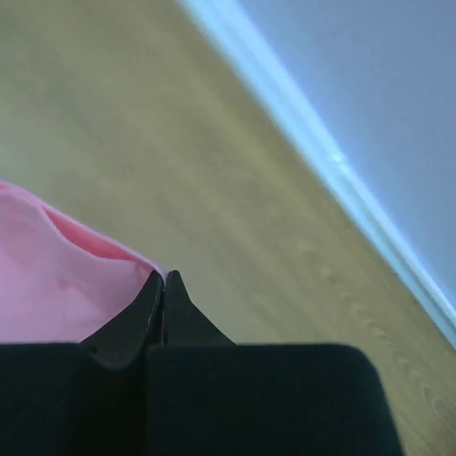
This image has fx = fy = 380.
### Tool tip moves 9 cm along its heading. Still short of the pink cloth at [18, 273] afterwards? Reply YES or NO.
NO

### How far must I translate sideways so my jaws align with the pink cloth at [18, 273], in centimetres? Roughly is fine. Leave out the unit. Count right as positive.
-10

